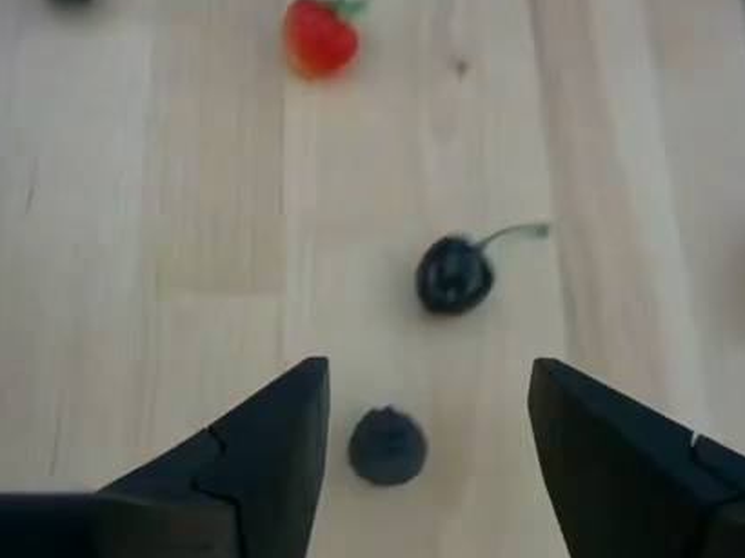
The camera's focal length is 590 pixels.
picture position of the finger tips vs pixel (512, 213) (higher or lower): lower
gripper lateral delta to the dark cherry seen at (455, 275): 1.3 cm to the right
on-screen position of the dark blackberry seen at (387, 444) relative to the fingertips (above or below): below
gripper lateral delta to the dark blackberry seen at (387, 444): 0.8 cm to the left
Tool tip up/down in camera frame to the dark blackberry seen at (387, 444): down
